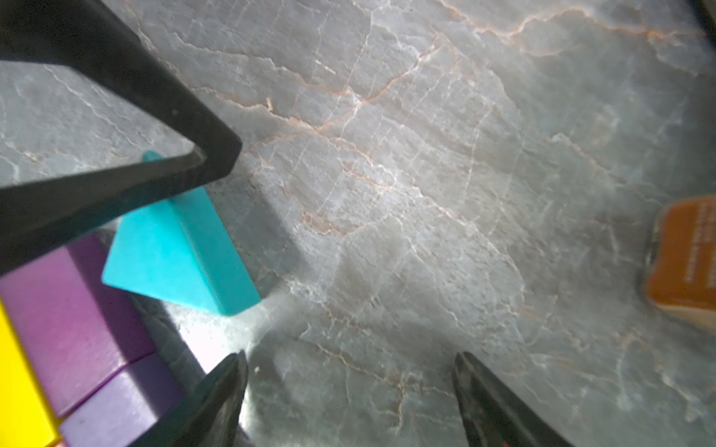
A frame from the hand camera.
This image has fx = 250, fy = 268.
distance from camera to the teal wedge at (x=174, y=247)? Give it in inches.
Approximately 3.4 inches.
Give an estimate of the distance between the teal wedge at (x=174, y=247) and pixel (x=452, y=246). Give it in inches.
Approximately 4.1 inches.
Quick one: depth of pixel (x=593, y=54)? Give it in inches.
Approximately 4.5 inches.
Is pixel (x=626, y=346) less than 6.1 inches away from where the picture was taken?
Yes.
